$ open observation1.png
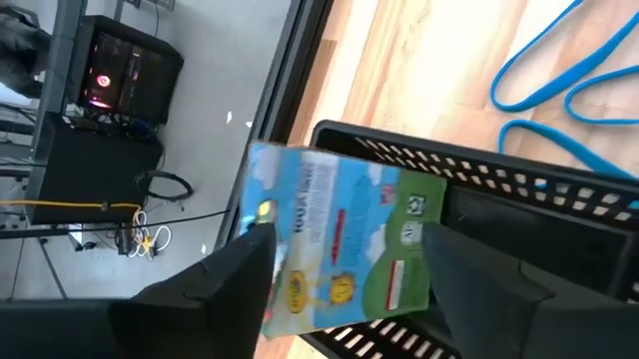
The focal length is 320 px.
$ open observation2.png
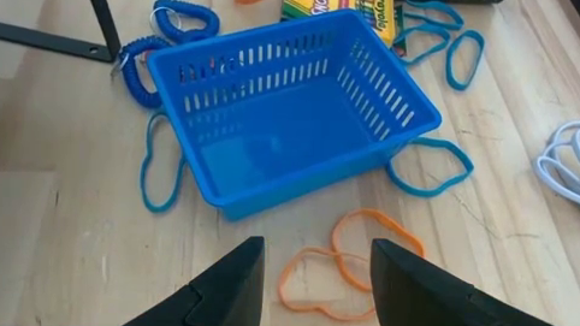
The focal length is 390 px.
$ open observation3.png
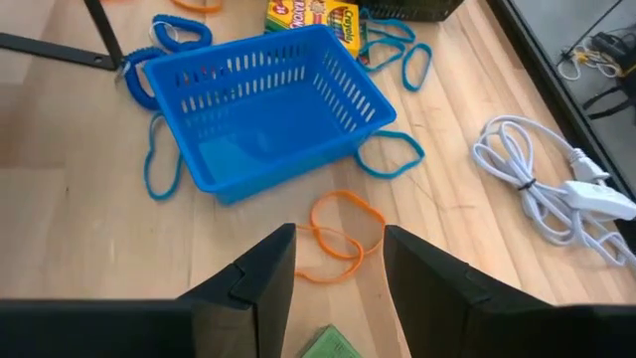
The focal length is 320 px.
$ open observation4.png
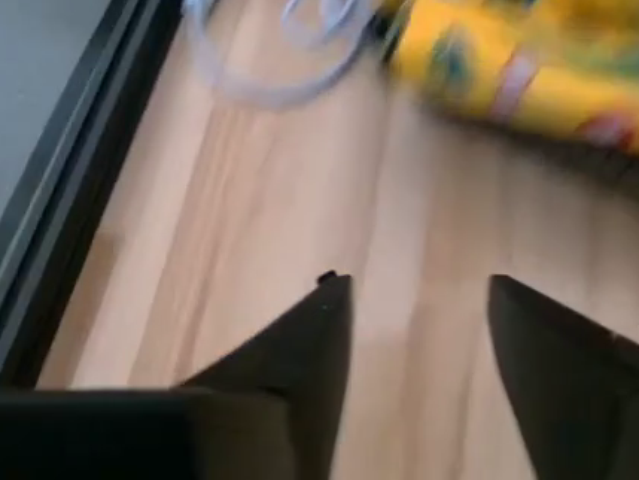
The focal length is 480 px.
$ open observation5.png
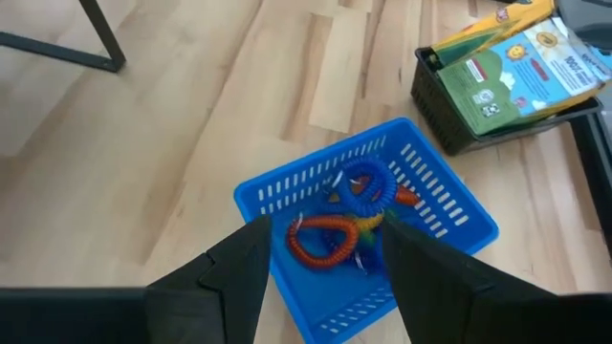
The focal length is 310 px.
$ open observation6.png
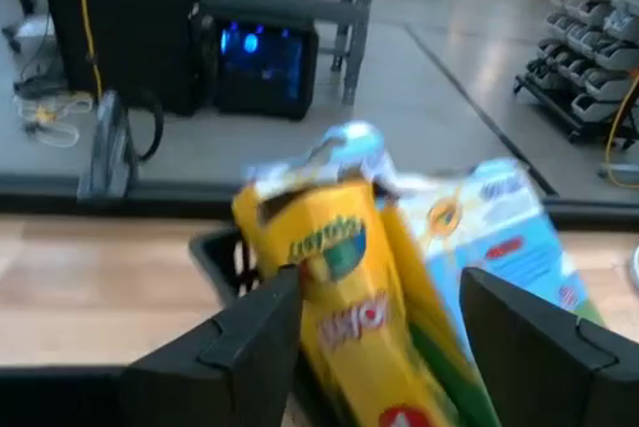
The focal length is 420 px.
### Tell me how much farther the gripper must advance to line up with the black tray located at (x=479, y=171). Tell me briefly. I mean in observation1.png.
0.034 meters from the fingertips.

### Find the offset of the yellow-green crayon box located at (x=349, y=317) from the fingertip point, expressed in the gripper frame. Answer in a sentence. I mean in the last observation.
The fingertips need to go 0.009 meters to the left, 0.003 meters down and 0.008 meters back.

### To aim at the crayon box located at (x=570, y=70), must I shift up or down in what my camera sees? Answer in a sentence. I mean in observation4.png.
Camera frame says up.

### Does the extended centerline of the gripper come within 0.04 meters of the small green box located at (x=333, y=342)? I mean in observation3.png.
Nope.

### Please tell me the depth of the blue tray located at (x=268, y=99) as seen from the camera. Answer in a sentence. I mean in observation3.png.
The camera is 0.297 meters from the blue tray located at (x=268, y=99).

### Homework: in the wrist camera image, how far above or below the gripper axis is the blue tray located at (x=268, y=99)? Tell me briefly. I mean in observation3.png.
Around 0.021 meters up, I think.

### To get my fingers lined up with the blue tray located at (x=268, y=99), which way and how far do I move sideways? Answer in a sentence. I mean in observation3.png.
My estimate is 0.054 meters to the left.

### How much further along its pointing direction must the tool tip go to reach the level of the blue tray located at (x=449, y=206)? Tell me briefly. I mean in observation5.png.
0.119 meters along the approach axis.

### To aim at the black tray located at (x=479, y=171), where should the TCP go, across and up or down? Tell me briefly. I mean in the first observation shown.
Roughly 0.057 meters to the right and 0.013 meters up.

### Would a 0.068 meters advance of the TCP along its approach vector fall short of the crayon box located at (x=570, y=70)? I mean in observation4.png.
Nope.

